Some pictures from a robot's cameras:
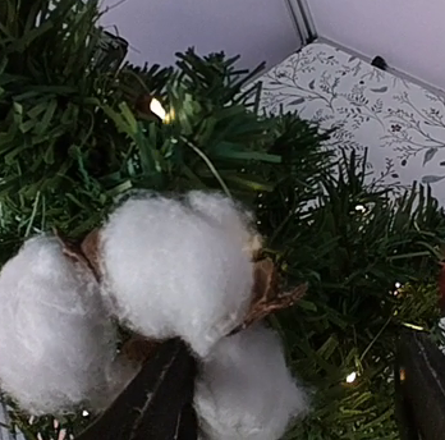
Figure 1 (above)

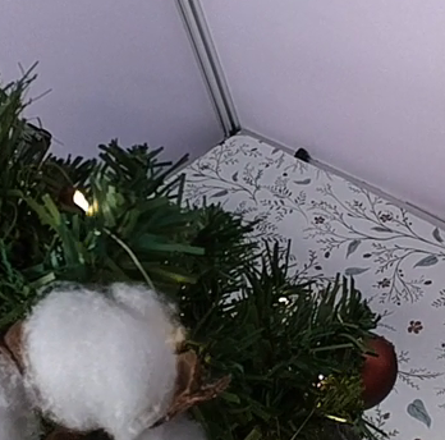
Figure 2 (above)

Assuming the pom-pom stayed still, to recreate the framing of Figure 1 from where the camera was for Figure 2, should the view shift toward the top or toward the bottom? toward the bottom
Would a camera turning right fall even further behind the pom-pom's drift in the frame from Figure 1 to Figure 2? yes
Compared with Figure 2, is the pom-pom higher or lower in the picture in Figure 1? higher
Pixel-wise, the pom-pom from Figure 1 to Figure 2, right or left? left
